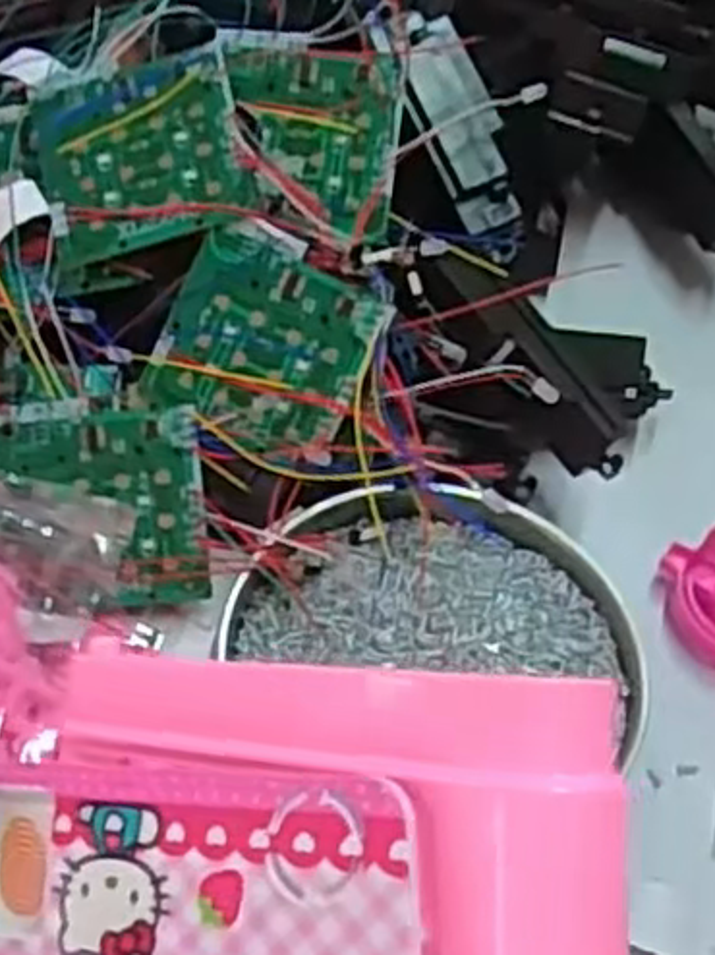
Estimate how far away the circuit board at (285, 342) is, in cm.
43.2
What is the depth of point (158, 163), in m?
0.44
